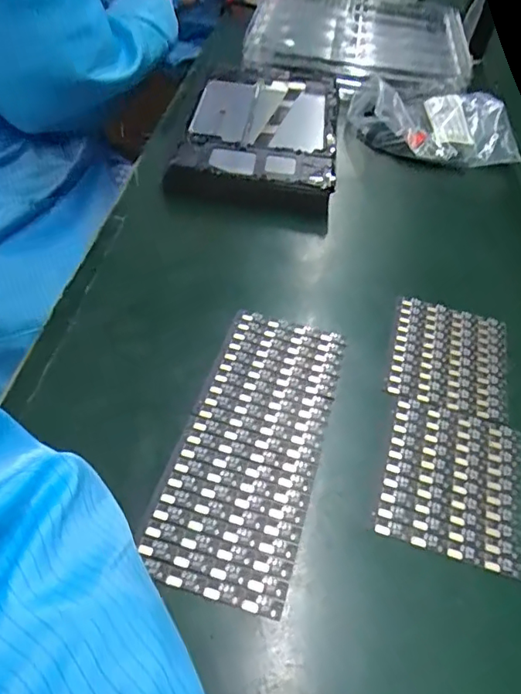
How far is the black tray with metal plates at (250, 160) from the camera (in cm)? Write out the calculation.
Edges: (177, 146), (335, 187)
True size ≈ 17.9 cm
Size in pixels = sqrt((335 - 177)^2 + (187 - 146)^2) = 163 px
Focal length ≈ 550 px
Distance from the camera = focal length * true size / size in pixels = 550 * 17.9 / 163 = 60.4 cm
